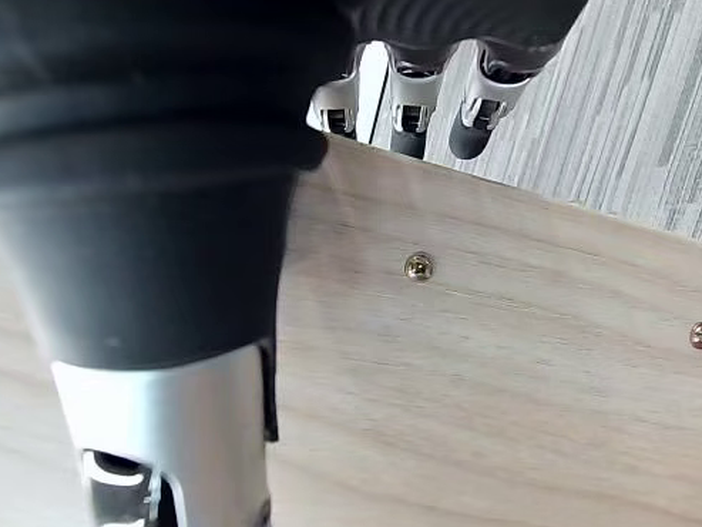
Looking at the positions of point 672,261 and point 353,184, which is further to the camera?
point 672,261

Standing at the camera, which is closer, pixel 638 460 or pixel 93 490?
pixel 93 490

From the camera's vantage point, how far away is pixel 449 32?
0.090 m

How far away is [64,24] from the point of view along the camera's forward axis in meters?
0.048

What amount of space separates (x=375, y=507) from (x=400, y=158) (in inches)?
4.51

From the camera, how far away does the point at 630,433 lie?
15.4 cm

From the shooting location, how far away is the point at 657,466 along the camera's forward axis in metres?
0.158

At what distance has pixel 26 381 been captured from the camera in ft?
0.383

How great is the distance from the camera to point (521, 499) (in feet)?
0.500

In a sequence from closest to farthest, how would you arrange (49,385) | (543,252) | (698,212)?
1. (49,385)
2. (543,252)
3. (698,212)

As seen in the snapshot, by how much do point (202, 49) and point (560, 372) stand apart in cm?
14.5

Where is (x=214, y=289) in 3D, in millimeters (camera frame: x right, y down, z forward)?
(-18, 4, 57)

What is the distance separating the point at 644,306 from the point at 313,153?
141 mm

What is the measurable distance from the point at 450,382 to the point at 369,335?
3.2 centimetres

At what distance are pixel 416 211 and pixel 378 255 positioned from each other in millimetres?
16

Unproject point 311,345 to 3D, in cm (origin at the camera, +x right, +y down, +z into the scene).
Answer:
(-1.3, 2.6, 13.5)

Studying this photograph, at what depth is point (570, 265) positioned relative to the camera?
0.144 m

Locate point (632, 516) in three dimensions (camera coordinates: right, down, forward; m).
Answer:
(0.105, 0.094, 0.158)

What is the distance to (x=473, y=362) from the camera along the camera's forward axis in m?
0.142

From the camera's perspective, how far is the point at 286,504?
134 mm

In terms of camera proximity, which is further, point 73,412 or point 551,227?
point 551,227

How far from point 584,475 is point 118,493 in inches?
6.10

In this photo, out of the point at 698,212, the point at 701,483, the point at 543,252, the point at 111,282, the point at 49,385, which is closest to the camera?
the point at 111,282
